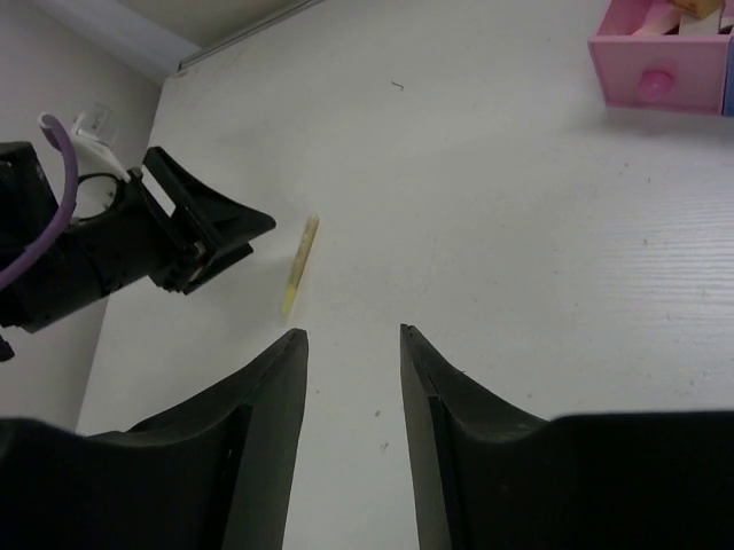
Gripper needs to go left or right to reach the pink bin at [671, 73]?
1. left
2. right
2
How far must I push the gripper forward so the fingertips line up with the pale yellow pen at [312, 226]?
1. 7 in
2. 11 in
2
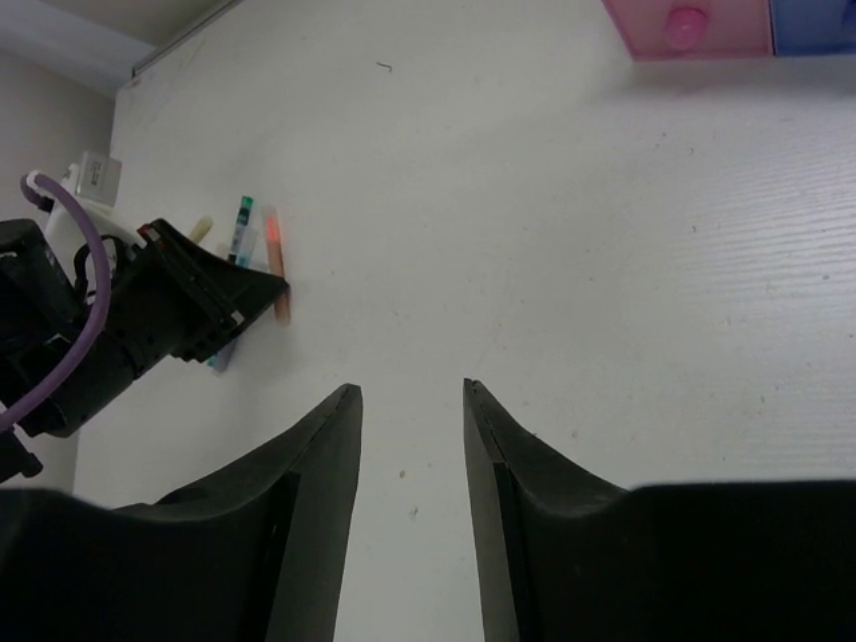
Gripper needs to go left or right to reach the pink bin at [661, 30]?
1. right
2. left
1
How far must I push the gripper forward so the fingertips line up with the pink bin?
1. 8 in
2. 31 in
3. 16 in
1
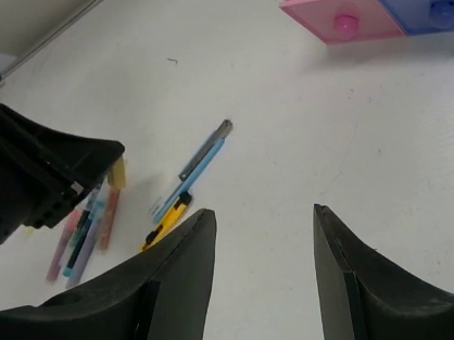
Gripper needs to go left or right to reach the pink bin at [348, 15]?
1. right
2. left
1
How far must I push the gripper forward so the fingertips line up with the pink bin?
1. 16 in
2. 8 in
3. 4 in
2
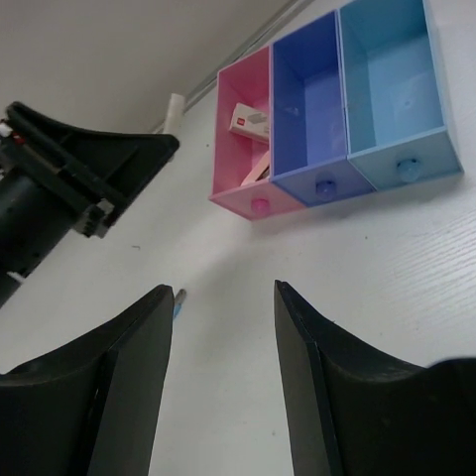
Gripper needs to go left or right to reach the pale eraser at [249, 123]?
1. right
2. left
1
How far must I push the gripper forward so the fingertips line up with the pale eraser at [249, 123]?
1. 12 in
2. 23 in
1
